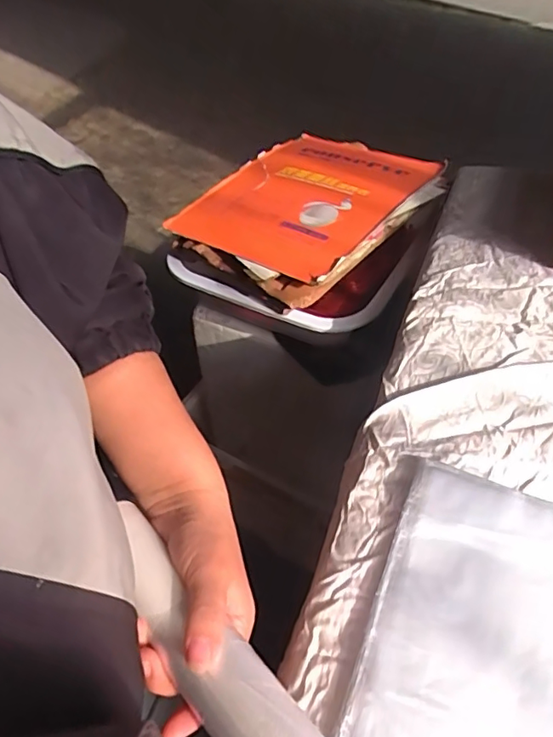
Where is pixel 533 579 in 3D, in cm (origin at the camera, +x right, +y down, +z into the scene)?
(15.7, 12.9, 32.5)

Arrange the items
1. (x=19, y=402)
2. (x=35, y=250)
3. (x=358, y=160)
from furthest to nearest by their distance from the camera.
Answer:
(x=358, y=160)
(x=35, y=250)
(x=19, y=402)

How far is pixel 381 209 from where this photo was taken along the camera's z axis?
26.03 inches

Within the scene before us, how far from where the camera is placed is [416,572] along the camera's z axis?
33.2cm

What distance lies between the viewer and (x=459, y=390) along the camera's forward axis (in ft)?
1.41

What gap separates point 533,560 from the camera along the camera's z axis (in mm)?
331

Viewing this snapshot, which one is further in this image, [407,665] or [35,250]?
[407,665]

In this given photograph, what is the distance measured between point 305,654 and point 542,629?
0.14 meters

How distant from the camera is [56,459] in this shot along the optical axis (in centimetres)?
21.6

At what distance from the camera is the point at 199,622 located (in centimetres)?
27.0

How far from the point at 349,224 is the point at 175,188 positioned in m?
1.24

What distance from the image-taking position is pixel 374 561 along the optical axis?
342mm

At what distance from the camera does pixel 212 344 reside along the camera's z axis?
750 millimetres

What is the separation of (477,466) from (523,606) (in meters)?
0.10

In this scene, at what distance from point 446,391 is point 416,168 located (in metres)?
0.43

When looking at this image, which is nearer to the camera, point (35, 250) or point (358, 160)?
point (35, 250)

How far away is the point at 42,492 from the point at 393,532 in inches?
9.07

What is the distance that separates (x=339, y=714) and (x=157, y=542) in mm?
137

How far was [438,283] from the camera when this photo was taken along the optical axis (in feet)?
1.75

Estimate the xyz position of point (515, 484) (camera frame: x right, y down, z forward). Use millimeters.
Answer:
(167, 81, 371)

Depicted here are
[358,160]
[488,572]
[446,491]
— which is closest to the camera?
[488,572]

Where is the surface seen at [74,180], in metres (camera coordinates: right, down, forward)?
(-0.110, -0.102, 0.290)
